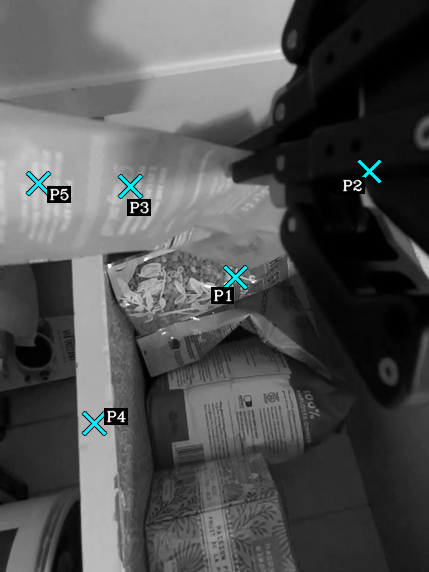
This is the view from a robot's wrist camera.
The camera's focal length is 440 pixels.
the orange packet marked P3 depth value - 0.15 metres
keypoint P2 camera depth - 0.08 metres
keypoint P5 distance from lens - 0.14 metres
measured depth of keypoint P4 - 0.27 metres
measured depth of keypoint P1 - 0.34 metres
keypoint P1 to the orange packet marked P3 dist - 0.20 metres
